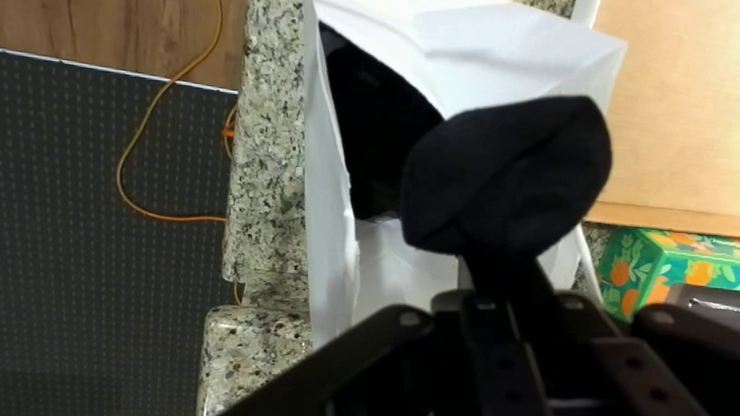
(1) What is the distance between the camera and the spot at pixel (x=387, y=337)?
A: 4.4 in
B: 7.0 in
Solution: A
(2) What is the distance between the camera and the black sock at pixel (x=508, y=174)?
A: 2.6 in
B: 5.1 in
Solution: B
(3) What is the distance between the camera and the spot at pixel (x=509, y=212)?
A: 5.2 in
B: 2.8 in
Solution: A
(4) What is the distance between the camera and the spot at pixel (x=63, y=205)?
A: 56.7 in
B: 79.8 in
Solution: A
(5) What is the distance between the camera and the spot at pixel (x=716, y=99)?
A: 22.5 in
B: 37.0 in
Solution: A
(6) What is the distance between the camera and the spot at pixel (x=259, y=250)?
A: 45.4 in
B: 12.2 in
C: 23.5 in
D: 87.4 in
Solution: C
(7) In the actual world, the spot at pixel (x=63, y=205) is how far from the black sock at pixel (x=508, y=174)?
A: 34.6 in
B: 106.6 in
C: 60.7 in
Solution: C
